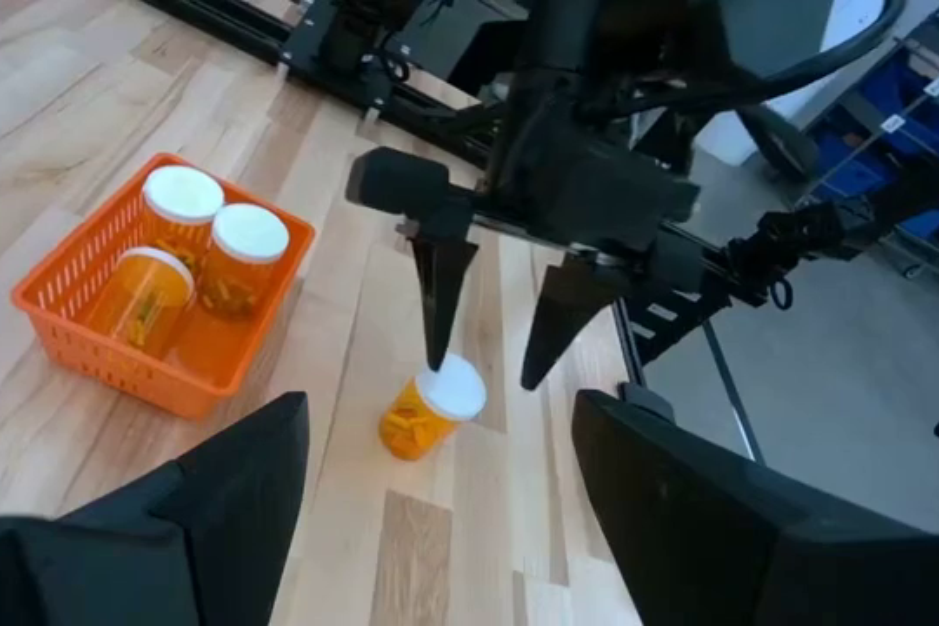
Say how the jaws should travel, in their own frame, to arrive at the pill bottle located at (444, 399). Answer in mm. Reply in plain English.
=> Using the gripper's own axes, the move from the fingertips to the pill bottle located at (444, 399) is 17 mm right, 99 mm down and 193 mm forward.
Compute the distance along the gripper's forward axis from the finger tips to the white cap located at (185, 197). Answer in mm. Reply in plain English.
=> Only counting the approach direction, the white cap located at (185, 197) is forward of the fingertip plane by 237 mm.
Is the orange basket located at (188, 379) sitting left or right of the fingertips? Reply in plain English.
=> The orange basket located at (188, 379) lies to the gripper's left.
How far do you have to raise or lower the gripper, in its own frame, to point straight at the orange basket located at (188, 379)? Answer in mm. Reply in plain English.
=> In gripper coordinates, the vertical correction needed to align with the orange basket located at (188, 379) is 66 mm down.
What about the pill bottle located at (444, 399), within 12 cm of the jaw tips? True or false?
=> false
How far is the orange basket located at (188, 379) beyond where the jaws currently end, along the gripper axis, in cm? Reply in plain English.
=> The fingertips would draw even with the orange basket located at (188, 379) after a forward move of 14.9 cm.
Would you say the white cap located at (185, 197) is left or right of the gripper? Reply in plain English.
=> The white cap located at (185, 197) is positioned to the gripper's left.
